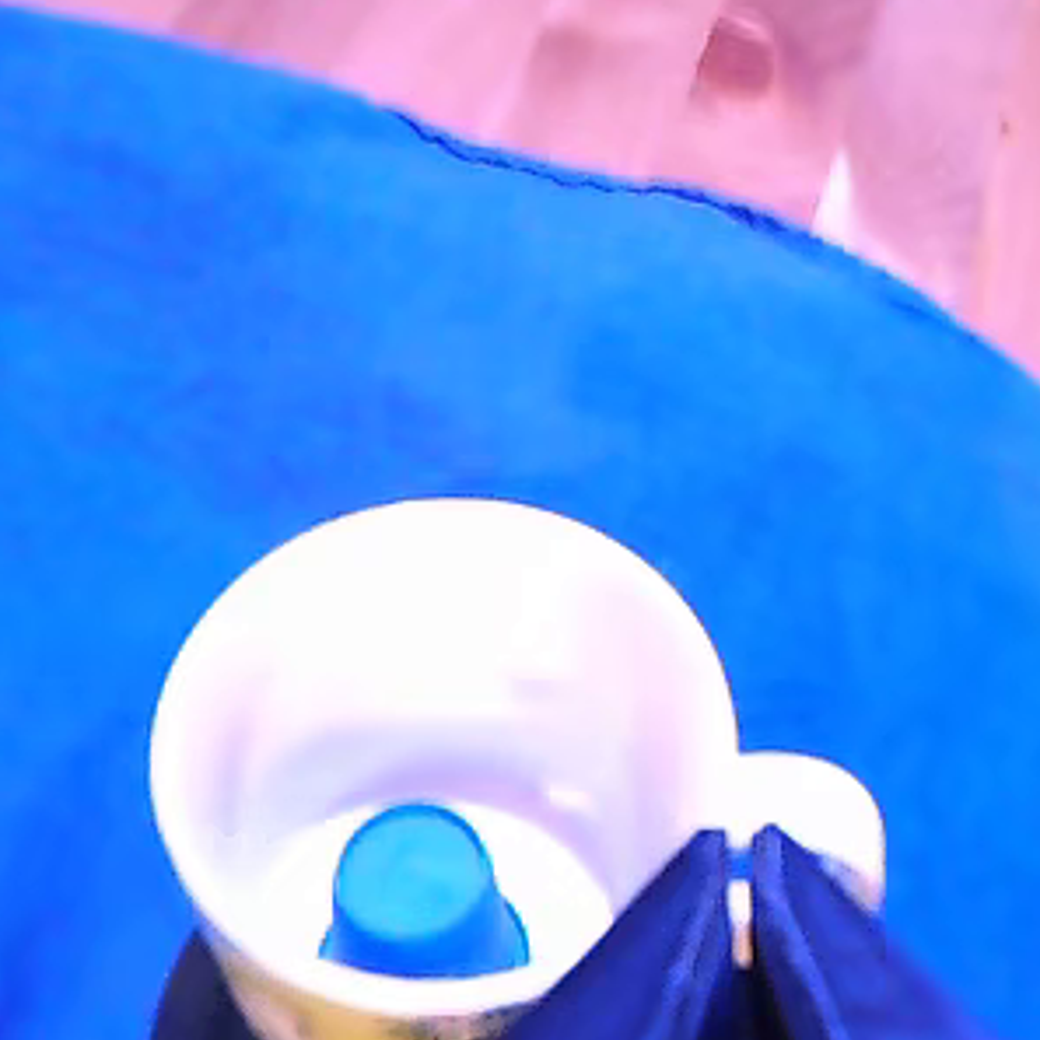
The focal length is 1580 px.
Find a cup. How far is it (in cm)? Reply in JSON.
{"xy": [477, 660], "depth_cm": 25.3}
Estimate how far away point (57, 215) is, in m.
0.351
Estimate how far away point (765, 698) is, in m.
0.302
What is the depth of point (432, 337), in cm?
33.7
